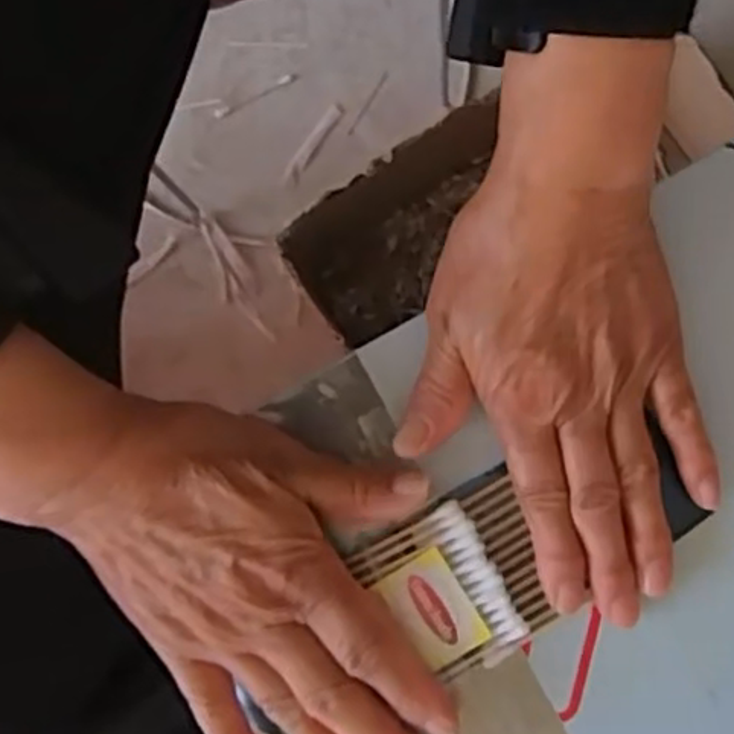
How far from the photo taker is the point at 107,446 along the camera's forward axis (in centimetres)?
32.0

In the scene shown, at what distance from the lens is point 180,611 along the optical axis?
0.35 metres

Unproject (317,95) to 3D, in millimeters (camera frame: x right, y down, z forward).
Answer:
(-38, -242, 842)

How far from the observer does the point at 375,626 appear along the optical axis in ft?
1.11

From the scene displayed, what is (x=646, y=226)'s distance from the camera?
330mm

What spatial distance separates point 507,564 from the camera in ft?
1.16

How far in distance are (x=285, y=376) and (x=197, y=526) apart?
1.628 ft

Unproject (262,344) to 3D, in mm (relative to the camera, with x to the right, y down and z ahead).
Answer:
(-82, -21, 828)

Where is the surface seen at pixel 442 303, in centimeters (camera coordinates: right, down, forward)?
(2.9, -2.3, 34.0)

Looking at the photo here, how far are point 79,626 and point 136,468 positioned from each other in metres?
0.11

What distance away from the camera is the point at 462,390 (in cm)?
34.2

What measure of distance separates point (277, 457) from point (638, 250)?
0.15m

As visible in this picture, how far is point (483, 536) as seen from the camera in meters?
0.35

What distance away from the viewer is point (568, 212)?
312mm

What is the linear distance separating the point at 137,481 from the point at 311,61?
1.970ft

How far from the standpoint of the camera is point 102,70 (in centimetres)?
35.4
